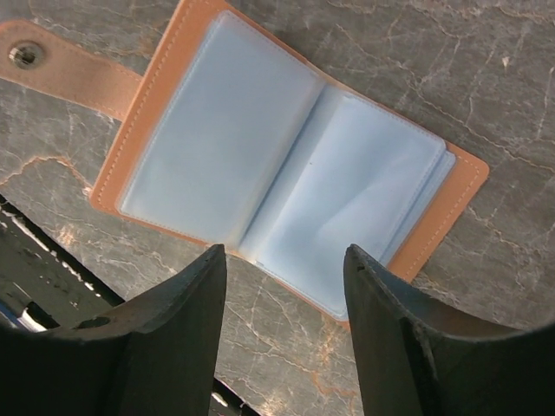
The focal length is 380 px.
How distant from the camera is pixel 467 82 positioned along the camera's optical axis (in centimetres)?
16.7

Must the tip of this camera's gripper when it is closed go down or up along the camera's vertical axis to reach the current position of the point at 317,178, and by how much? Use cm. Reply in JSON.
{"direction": "up", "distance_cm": 3.1}

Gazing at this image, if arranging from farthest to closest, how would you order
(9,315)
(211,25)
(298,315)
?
(9,315) → (298,315) → (211,25)

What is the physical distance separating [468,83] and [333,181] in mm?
75

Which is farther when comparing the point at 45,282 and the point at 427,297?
the point at 45,282

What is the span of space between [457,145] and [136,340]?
0.529 ft

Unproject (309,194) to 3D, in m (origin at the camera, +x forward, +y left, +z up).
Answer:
(0.181, -0.016, 0.007)

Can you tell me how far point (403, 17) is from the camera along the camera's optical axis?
0.561ft

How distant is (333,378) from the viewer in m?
0.20

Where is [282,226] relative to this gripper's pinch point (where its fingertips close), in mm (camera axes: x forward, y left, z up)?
(37, 0, 8)

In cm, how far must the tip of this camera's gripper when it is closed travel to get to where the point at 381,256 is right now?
5.1

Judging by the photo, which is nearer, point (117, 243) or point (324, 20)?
point (324, 20)

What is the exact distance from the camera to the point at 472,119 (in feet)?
0.55

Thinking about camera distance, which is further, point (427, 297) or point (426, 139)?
point (426, 139)

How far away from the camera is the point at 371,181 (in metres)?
0.17

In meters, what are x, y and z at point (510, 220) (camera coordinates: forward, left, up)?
(0.168, -0.107, -0.006)

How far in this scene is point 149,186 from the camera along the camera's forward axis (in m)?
0.17

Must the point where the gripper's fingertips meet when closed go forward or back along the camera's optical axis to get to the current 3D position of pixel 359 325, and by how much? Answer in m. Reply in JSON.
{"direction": "back", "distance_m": 0.035}

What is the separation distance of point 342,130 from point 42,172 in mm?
191

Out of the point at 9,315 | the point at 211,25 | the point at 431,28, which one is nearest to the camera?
the point at 211,25

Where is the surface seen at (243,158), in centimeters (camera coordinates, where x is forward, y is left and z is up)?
(17.3, 1.5, 2.3)

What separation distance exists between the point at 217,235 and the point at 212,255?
0.196 ft

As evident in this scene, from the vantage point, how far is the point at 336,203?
0.18 meters

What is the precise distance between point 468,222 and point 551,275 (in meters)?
0.04

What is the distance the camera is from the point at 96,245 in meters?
0.23

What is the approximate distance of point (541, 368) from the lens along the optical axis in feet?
0.12

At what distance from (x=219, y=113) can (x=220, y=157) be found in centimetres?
1.9
